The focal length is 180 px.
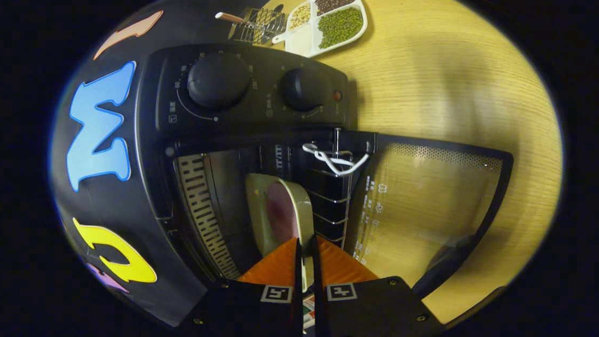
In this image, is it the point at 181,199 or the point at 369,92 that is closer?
the point at 181,199

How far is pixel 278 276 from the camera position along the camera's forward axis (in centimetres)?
8.1

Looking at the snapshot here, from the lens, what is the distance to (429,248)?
0.10 metres

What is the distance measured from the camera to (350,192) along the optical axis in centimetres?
13.8

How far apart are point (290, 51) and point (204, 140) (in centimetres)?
22.9

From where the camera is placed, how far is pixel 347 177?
0.426 ft

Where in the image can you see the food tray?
(275, 214)

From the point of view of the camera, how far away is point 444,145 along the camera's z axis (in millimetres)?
83

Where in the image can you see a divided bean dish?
(330, 19)

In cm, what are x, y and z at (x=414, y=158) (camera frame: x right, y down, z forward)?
(8.3, -0.8, 10.4)

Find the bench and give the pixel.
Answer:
(441, 77)

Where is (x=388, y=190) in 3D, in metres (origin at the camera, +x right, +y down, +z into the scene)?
(0.074, 0.021, 0.128)

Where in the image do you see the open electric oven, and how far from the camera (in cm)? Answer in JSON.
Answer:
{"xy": [239, 131], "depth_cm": 10.2}

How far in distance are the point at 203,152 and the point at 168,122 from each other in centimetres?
3.3

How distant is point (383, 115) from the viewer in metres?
0.15

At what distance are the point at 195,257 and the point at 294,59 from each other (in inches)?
7.40

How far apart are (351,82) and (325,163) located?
0.12 metres

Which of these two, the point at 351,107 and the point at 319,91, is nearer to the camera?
the point at 319,91

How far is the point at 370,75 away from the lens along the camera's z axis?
146 mm

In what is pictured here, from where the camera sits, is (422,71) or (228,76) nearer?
(228,76)

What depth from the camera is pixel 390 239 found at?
0.14 meters
